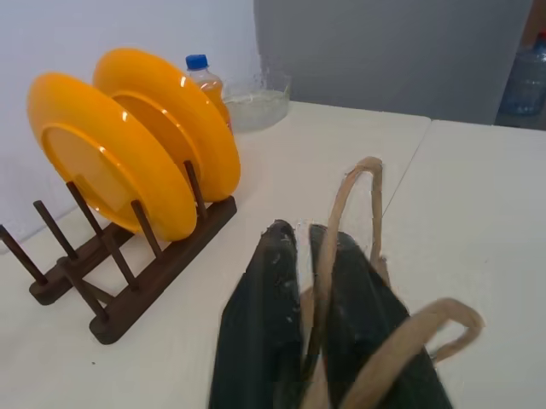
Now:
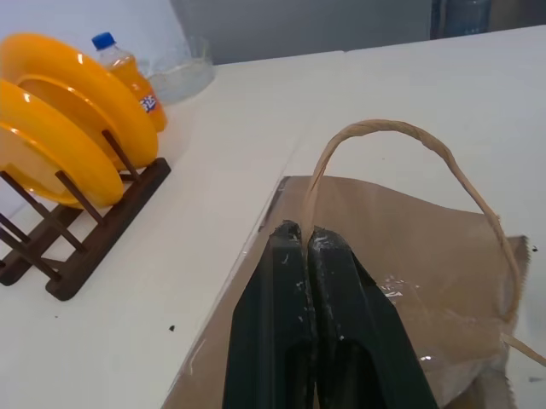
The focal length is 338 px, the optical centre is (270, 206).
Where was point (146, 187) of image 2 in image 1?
[211, 225]
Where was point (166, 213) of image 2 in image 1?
[230, 260]
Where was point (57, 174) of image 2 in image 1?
[132, 203]
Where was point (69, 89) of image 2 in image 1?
[163, 111]
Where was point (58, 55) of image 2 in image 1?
[162, 75]
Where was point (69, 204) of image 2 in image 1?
[131, 229]
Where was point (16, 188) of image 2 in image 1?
[77, 199]
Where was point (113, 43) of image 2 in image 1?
[206, 66]
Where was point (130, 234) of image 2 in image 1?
[186, 276]
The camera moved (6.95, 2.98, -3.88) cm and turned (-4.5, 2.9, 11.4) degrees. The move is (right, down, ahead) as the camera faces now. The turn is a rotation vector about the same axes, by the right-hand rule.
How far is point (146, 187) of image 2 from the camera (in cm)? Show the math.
In image 1: (211, 225)
Lens distortion: small
Corrected for the turn = (211, 225) rotated by (4.5, -2.9, -11.4) degrees = (196, 212)
Shift in x = 196 - 146 = 50 px
Pixels from centre = 196 - 270 = -74 px
Depth = (focal length * move right - pixels from centre * move ahead) / shift = (338 * 6.95 - (-74) * (-3.88)) / 50 = (2349.1 - 287.12) / 50 = 2061.98 / 50 = 41.2 cm
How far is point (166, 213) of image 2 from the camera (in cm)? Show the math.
In image 1: (230, 260)
Lens distortion: small
Corrected for the turn = (230, 260) rotated by (4.5, -2.9, -11.4) degrees = (222, 242)
Shift in x = 222 - 166 = 56 px
Pixels from centre = 222 - 270 = -48 px
Depth = (focal length * move right - pixels from centre * move ahead) / shift = (338 * 6.95 - (-48) * (-3.88)) / 56 = (2349.1 - 186.24) / 56 = 2162.86 / 56 = 38.6 cm
